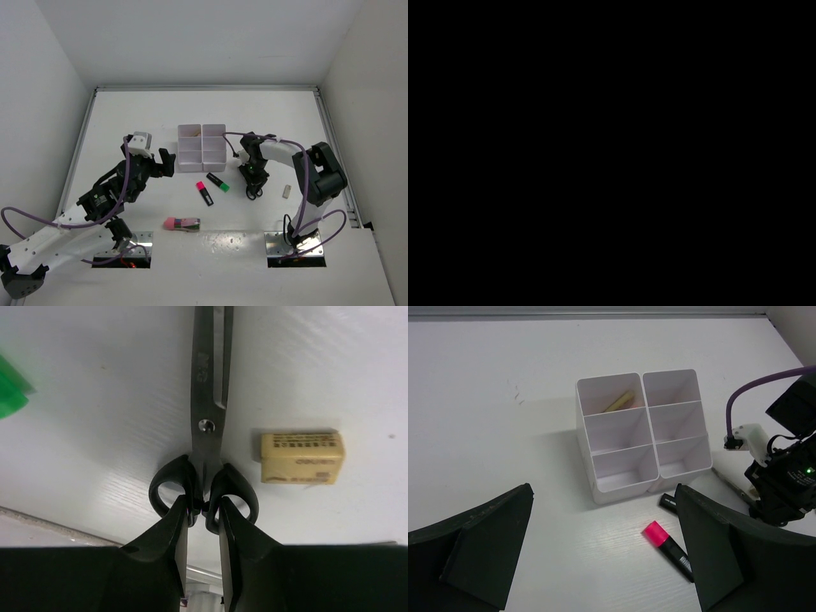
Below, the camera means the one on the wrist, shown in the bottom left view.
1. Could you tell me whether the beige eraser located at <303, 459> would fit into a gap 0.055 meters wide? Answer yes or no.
Yes
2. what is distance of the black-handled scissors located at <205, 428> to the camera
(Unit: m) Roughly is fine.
~0.10 meters
